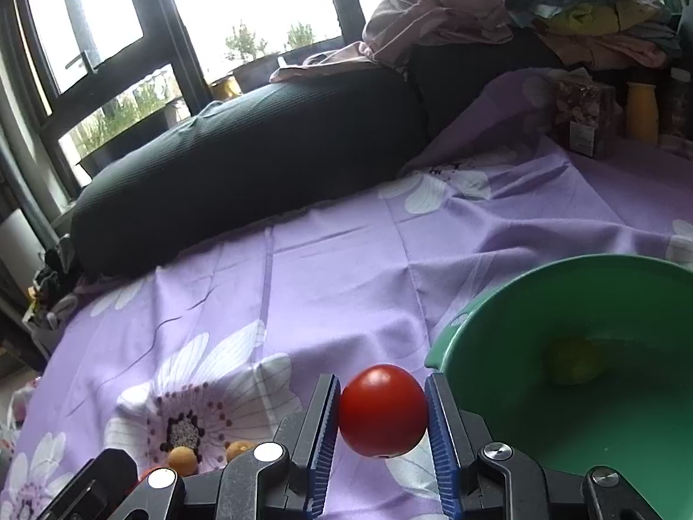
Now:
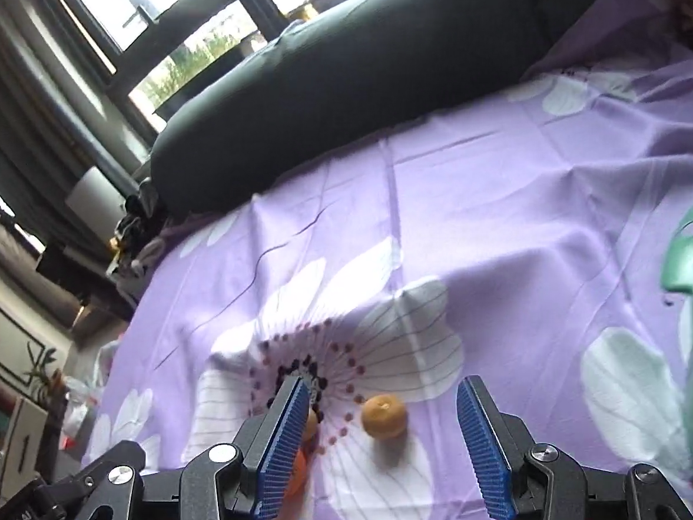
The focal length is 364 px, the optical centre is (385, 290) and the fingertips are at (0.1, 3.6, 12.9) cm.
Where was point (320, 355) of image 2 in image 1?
[199, 410]
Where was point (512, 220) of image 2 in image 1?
[355, 308]
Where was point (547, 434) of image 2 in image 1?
[357, 471]
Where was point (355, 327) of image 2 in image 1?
[225, 389]
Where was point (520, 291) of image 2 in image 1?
[343, 366]
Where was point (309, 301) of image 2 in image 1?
[193, 368]
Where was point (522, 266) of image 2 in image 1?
[347, 348]
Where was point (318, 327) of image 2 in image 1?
[198, 388]
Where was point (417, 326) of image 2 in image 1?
[268, 391]
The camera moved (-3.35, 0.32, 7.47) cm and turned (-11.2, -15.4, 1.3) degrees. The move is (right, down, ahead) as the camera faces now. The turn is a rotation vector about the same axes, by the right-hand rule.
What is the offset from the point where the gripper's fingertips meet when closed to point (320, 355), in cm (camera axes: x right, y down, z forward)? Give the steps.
In image 1: (199, 410)
Lens distortion: too large to triangulate
Estimated depth ≈ 24.3 cm
Right of the camera = (x - centre x) · depth / focal length = (320 - 385) · 24.3 / 364 = -4.3 cm
Down from the camera = (y - centre y) · depth / focal length = (355 - 290) · 24.3 / 364 = 4.3 cm
From the fingertips = (right, down, depth) - fingertips = (-4.3, 4.3, 24.3) - (0.1, 3.6, 12.9) = (-4.4, 0.7, 11.4) cm
Is that point where the fingertips would close? no
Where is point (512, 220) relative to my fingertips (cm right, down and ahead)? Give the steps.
In image 1: (355, 308)
Lens distortion: too large to triangulate
Estimated depth ≈ 26.1 cm
Right of the camera ≈ 9.7 cm
Down from the camera ≈ -5.3 cm
From the fingertips = (right, down, depth) - fingertips = (9.7, -5.3, 26.1) - (0.1, 3.6, 12.9) = (9.6, -8.9, 13.2) cm
Is that point where the fingertips would close? no
